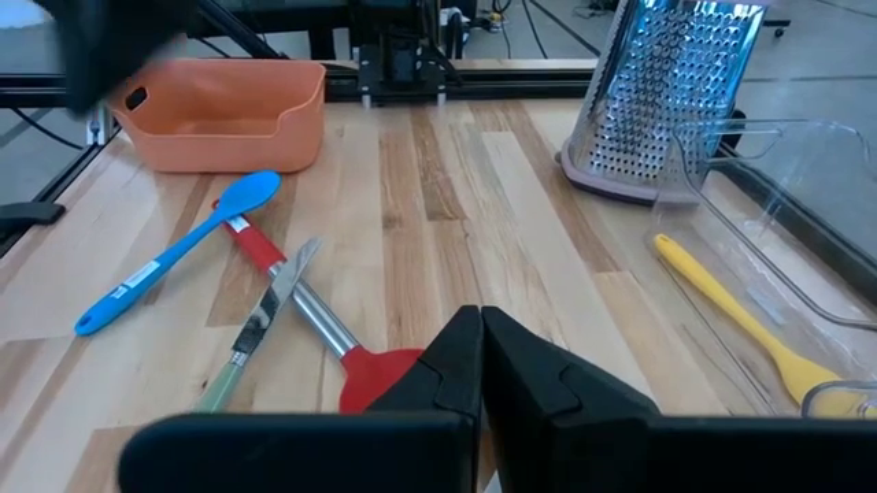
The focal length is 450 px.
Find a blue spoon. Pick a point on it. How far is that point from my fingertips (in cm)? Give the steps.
Where the fingertips would meet: pixel (482, 326), depth: about 10.9 cm
Blue spoon: pixel (251, 191), depth: about 41.3 cm
Forward = object depth - fingertip depth = 41.3 - 10.9 = 30.4 cm
Right of the fingertips: about -18.5 cm
Down from the fingertips: about -7.4 cm
Straight-line distance = sqrt(forward^2 + right^2 + down^2) = sqrt(30.4^2 + (-18.5)^2 + (-7.4)^2) = 36.3 cm
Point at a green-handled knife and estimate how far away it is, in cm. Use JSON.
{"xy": [214, 399], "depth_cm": 27.7}
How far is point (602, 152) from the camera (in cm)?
47.6
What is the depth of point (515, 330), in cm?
8.6
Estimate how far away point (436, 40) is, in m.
0.62
